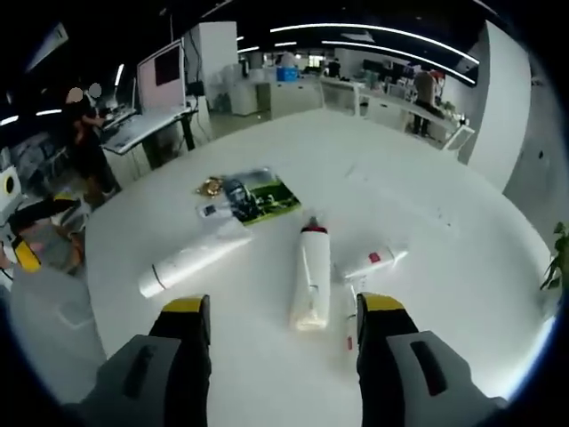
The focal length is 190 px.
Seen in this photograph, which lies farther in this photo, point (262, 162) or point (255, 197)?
point (262, 162)

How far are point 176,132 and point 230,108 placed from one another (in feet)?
7.701

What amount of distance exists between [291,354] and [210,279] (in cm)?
14.3

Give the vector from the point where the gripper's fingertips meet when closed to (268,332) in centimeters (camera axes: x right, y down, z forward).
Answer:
(-2.7, 7.9, 5.7)

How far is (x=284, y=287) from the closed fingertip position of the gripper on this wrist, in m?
0.106

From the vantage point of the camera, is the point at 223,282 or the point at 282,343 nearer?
the point at 282,343

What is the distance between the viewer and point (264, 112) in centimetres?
345.1

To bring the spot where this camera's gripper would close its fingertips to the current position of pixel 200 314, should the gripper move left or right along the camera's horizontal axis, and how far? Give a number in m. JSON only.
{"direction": "left", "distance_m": 0.052}

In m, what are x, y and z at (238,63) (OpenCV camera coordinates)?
(-0.892, -3.149, 2.936)

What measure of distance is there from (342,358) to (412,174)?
0.487 m

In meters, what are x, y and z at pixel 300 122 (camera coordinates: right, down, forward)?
(0.081, -0.383, 0.717)

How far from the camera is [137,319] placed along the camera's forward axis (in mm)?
175

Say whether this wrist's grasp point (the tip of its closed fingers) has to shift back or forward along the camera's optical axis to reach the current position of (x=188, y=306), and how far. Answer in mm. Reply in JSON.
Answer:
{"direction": "back", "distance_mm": 44}

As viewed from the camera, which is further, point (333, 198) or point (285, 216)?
point (333, 198)

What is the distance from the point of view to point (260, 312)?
0.203 meters

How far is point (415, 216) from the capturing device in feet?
1.026

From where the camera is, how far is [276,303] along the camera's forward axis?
21.1cm

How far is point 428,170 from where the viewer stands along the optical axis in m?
0.459

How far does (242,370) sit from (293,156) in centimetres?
47.1

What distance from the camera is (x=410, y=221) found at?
0.303m

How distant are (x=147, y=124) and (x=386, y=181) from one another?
2.236 ft

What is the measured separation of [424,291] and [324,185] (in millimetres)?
278

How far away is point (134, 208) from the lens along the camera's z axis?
346mm

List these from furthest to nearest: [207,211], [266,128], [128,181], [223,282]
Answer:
[128,181], [266,128], [207,211], [223,282]

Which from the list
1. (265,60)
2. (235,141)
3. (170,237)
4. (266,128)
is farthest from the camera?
(265,60)

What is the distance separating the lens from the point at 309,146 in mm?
530

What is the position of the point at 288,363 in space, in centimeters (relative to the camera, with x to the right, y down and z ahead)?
(0.8, 16.1, 15.7)
